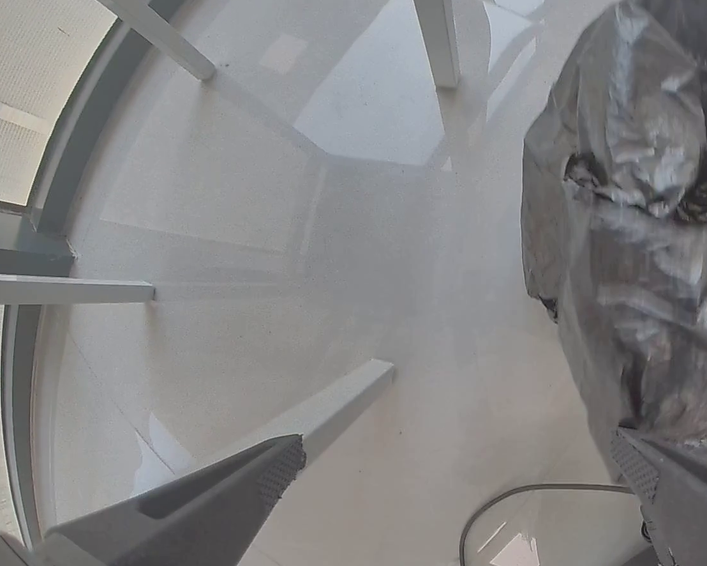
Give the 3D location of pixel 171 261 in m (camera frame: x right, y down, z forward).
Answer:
(-0.262, -0.029, 0.464)

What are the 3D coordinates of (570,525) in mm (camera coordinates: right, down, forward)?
(224, 282, 266)

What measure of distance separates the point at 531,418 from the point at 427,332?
14.3cm

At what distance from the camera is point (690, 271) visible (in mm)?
59

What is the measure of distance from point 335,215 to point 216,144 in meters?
0.219

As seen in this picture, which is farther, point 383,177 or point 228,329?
point 228,329

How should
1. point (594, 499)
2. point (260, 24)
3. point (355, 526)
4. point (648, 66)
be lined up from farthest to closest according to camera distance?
point (260, 24)
point (355, 526)
point (594, 499)
point (648, 66)

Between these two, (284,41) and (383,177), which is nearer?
(383,177)

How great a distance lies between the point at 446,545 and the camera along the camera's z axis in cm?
32.1

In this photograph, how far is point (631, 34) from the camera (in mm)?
69

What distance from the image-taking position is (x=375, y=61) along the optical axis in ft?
1.185

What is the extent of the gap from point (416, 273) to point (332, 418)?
0.590 ft

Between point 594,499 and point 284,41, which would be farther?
point 284,41

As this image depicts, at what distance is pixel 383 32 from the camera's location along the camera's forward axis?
35.9cm

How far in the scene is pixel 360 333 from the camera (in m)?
0.358

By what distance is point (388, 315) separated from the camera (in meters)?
0.347

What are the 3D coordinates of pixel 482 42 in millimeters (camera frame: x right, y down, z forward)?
(135, -287, 314)

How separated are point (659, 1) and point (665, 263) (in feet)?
0.351

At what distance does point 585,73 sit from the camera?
0.088 metres

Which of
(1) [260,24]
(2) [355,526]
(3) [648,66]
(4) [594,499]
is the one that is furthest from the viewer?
(1) [260,24]

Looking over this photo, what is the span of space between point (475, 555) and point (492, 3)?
2.241 feet

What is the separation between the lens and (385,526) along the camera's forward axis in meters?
0.348

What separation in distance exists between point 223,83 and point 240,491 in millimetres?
533
